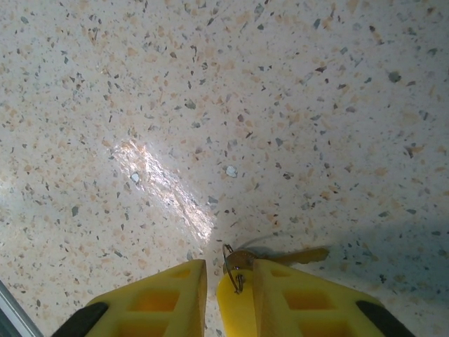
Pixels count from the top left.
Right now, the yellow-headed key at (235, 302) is 1.2 cm from the gripper tips.
